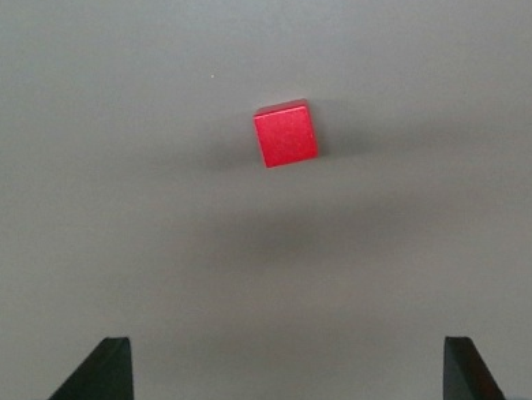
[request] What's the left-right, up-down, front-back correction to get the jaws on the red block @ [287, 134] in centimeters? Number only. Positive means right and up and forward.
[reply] [-2.2, +4.8, +31.8]
